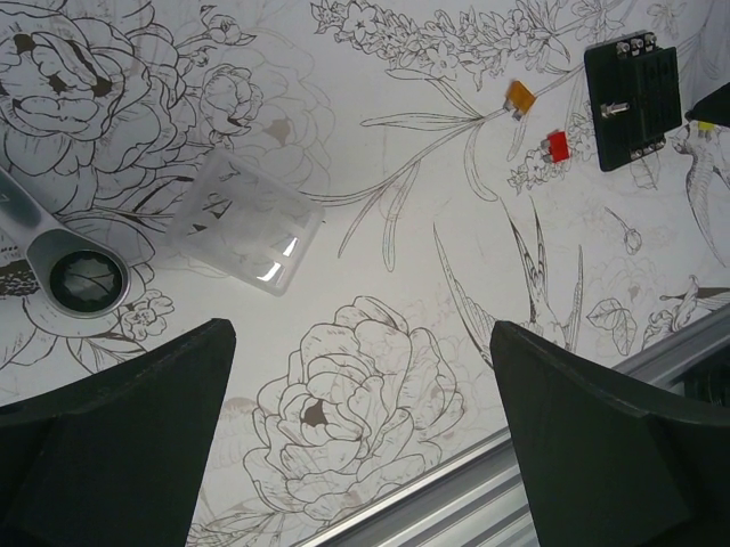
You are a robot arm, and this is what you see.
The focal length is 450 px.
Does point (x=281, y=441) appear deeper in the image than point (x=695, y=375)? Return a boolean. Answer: False
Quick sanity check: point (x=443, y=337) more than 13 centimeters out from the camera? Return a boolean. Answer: True
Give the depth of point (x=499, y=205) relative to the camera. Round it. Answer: ~29 centimeters
